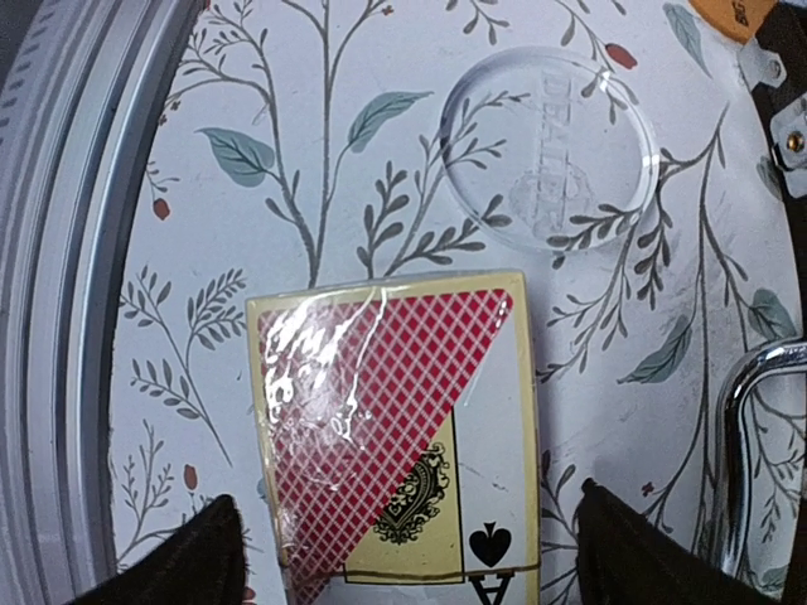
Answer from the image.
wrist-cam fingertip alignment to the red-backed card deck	left: 3 mm, up: 27 mm
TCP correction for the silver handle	right: 94 mm, up: 36 mm
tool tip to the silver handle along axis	6 mm
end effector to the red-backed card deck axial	9 mm
